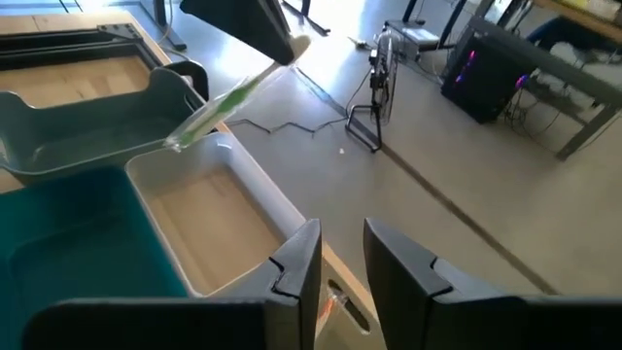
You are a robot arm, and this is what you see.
**Question:** If the image centre were the origin and the x-axis pointed right, would the grey bin at (72,137)'s x value be positive or negative? Answer in JSON.
**Answer:** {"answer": "negative"}

**Question:** Where should a robot be, left or right of the grey bin at (72,137), to push it away from the side edge of the picture it's nearest? Answer in JSON.
**Answer:** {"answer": "left"}

